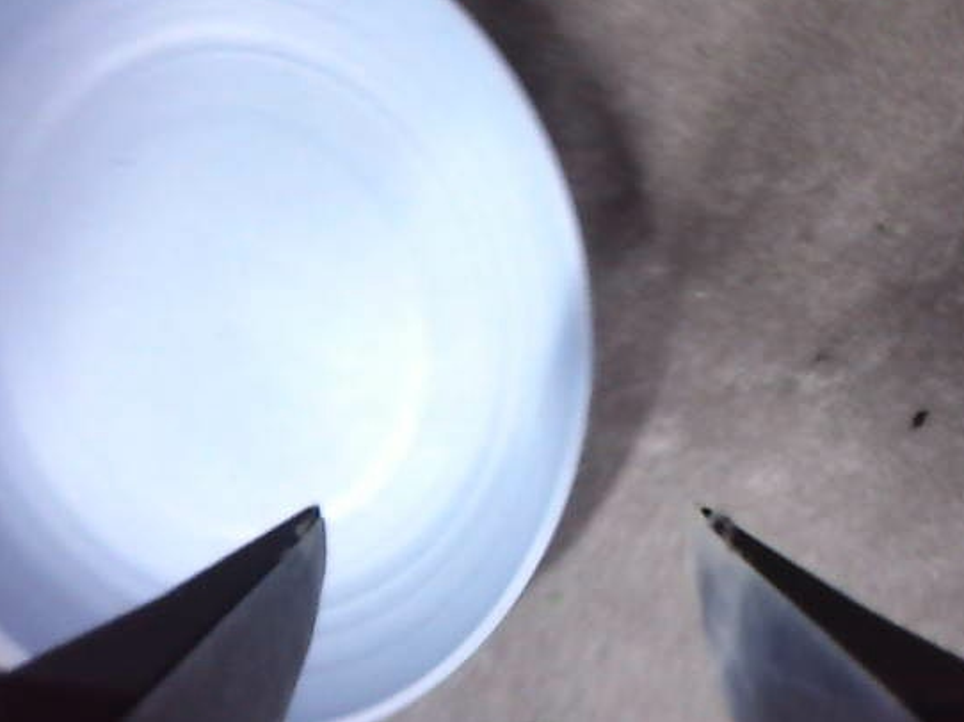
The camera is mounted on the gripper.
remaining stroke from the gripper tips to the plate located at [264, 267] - 8.2 centimetres
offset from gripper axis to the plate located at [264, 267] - 6.4 centimetres to the left, 2.4 centimetres up
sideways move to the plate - 6.4 centimetres to the left
